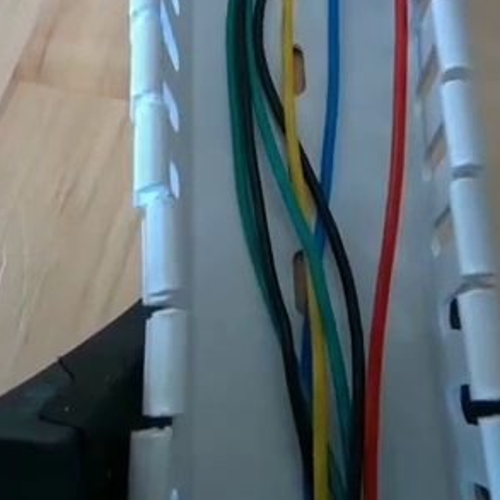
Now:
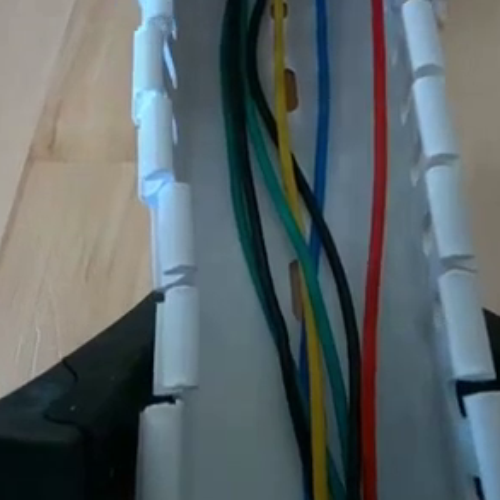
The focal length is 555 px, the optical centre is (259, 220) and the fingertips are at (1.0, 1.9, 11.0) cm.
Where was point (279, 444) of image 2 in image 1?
[279, 444]
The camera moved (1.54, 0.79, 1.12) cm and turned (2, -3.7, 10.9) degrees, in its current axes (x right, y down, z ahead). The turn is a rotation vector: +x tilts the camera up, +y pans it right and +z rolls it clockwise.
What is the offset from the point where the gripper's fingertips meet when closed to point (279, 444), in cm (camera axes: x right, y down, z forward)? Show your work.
Same point in image 1: (279, 444)
Lens distortion: small
Without the rotation = (279, 444) rotated by (-2, 3.7, -10.9) degrees = (360, 457)
Shift in x = 360 - 279 = 81 px
Pixels from centre = 360 - 259 = 101 px
Depth = (focal length * move right - pixels from centre * move ahead) / shift = (555 * 1.54 - 101 * 1.12) / 81 = (854.7 - 113.12) / 81 = 741.58 / 81 = 9.2 cm
Right of the camera = (x - centre x) * depth / focal length = (279 - 259) * 9.2 / 555 = 0.3 cm
Down from the camera = (y - centre y) * depth / focal length = (444 - 220) * 9.2 / 555 = 3.7 cm
From the fingertips = (right, down, depth) - fingertips = (0.3, 3.7, 9.2) - (1.0, 1.9, 11.0) = (-0.7, 1.8, -1.8) cm
Between the fingers? maybe
